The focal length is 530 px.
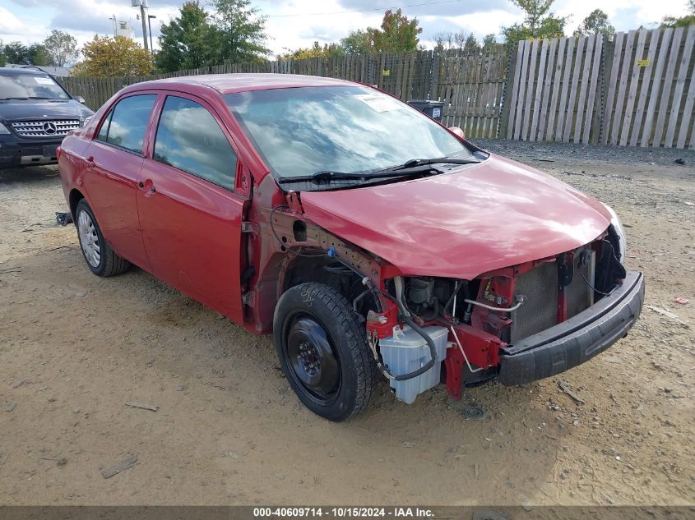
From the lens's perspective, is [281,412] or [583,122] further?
[583,122]

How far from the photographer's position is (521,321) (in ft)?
8.84

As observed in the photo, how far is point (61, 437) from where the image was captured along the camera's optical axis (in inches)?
114

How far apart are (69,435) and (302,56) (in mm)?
37961

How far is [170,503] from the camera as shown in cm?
245

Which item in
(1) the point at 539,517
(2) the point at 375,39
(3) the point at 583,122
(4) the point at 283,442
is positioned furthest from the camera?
(2) the point at 375,39

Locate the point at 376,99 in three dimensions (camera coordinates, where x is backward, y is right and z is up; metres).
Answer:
(-4.05, 0.22, 1.23)

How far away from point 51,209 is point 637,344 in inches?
298

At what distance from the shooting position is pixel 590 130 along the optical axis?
1184 cm

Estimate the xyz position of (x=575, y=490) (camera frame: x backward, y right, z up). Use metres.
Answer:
(-2.45, 1.06, -1.07)

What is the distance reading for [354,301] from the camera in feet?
8.73

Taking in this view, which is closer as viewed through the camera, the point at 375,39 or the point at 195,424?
the point at 195,424

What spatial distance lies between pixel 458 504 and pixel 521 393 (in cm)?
100

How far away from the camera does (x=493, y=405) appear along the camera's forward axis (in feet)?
10.1

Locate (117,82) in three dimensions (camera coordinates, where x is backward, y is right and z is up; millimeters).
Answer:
(-22625, -9877, 7620)

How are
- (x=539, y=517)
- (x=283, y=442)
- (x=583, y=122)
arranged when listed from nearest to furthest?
(x=539, y=517), (x=283, y=442), (x=583, y=122)

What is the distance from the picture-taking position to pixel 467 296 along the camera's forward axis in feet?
8.67

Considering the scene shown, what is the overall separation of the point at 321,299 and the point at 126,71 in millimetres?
34381

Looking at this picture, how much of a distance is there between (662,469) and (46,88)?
11793 millimetres

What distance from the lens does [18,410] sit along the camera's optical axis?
3135mm

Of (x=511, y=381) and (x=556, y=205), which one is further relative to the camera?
(x=556, y=205)

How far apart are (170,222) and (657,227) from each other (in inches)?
207

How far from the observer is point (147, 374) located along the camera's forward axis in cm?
350
